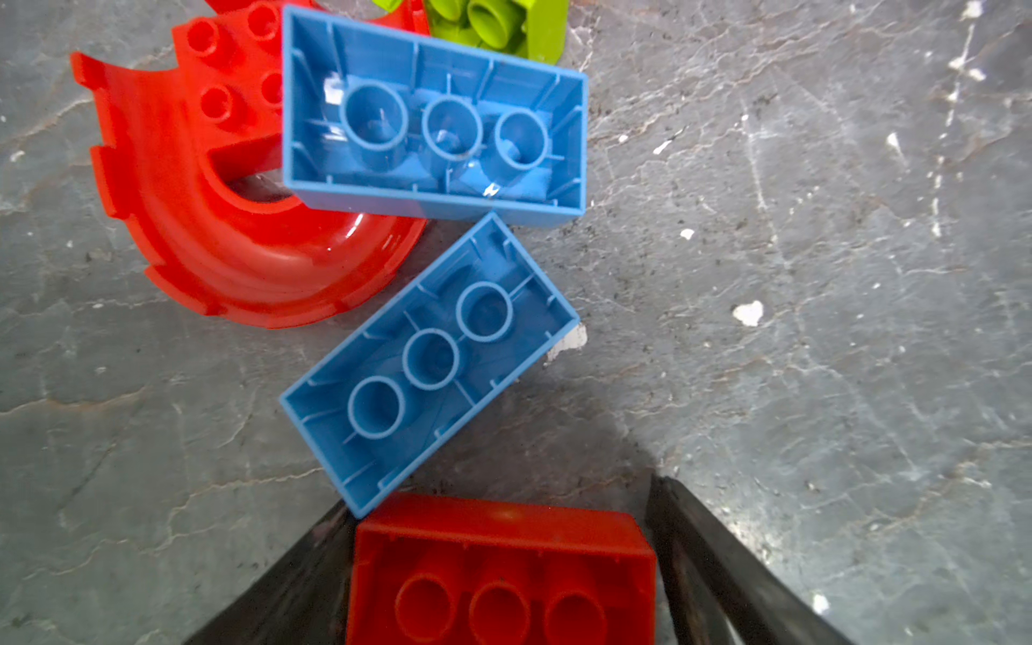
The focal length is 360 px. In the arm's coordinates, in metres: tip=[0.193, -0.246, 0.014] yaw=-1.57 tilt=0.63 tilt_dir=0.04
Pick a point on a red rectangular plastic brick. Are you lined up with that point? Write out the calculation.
Red rectangular plastic brick: at (503, 570)
Spot straight below the gripper: (513, 515)
Gap right in the picture ≈ -0.002 m
Gap up in the picture ≈ -0.005 m
Picture right, in the arm's axes = (cos(yaw), sin(yaw)) = (cos(-1.57), sin(-1.57)) = (0.001, -1.000)
Picture up, in the arm's axes = (-sin(yaw), cos(yaw)) = (1.000, 0.001)
Move = gap right · picture right + gap up · picture up = -0.002 · (0.001, -1.000) + (-0.005) · (1.000, 0.001) = (-0.005, 0.002) m
New position = tip + move = (0.193, -0.246) + (-0.005, 0.002) = (0.188, -0.244) m
Length of the move = √((-0.005)² + 0.002²) = 0.005 m
Lined up (within 0.02 m)? 0.005 < 0.02, so yes
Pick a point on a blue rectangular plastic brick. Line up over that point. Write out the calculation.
Blue rectangular plastic brick: at (430, 358)
Spot straight below the gripper: (513, 515)
Gap right in the picture ≈ -0.020 m
Gap up in the picture ≈ 0.038 m
Picture right, in the arm's axes = (cos(yaw), sin(yaw)) = (cos(-1.57), sin(-1.57)) = (0.001, -1.000)
Picture up, in the arm's axes = (-sin(yaw), cos(yaw)) = (1.000, 0.001)
Move = gap right · picture right + gap up · picture up = -0.020 · (0.001, -1.000) + 0.038 · (1.000, 0.001) = (0.038, 0.020) m
New position = tip + move = (0.193, -0.246) + (0.038, 0.020) = (0.231, -0.226) m
Length of the move = √(0.038² + 0.020²) = 0.043 m
Lined up already (within 0.02 m)? 0.043 ≥ 0.02, so no
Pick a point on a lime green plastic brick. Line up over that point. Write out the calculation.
Lime green plastic brick: at (497, 22)
Spot straight below the gripper: (513, 515)
Gap right in the picture ≈ -0.003 m
Gap up in the picture ≈ 0.123 m
Picture right, in the arm's axes = (cos(yaw), sin(yaw)) = (cos(-1.57), sin(-1.57)) = (0.001, -1.000)
Picture up, in the arm's axes = (-sin(yaw), cos(yaw)) = (1.000, 0.001)
Move = gap right · picture right + gap up · picture up = -0.003 · (0.001, -1.000) + 0.123 · (1.000, 0.001) = (0.123, 0.003) m
New position = tip + move = (0.193, -0.246) + (0.123, 0.003) = (0.316, -0.243) m
Length of the move = √(0.123² + 0.003²) = 0.123 m
Lined up already (within 0.02 m)? 0.123 ≥ 0.02, so no
